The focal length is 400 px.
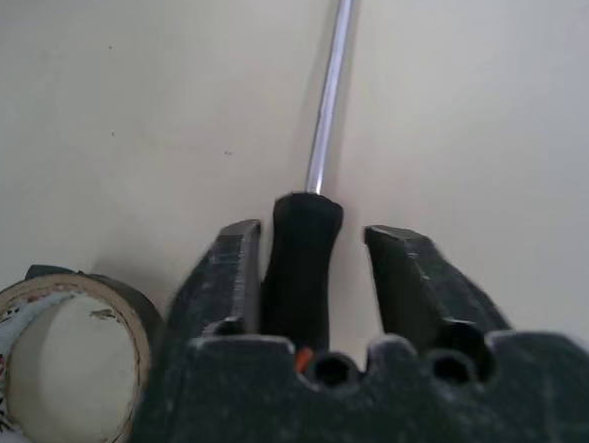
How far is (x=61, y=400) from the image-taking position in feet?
0.338

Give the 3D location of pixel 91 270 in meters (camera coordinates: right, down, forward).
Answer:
(-0.060, 0.014, 0.114)

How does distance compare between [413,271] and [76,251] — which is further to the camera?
[76,251]

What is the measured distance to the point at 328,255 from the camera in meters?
0.113

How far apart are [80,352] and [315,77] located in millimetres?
111

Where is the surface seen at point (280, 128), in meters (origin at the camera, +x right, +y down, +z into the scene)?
(-0.005, -0.030, 0.129)

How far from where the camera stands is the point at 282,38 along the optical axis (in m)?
0.137

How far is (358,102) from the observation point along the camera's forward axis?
0.133 metres

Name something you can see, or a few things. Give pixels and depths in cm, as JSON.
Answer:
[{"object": "screwdriver", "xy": [308, 246], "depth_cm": 11.2}, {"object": "tape roll", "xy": [47, 371], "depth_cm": 10.4}]

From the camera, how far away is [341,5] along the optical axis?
5.62 inches

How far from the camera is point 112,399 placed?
0.103 metres

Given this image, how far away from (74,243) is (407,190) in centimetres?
10.4

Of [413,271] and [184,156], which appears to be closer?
[413,271]

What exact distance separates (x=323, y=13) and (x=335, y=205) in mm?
74

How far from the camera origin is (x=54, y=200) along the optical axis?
11.9cm

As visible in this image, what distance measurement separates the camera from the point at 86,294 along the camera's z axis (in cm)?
10.1

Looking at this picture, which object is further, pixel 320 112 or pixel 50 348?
pixel 320 112

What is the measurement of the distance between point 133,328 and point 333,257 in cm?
5.8
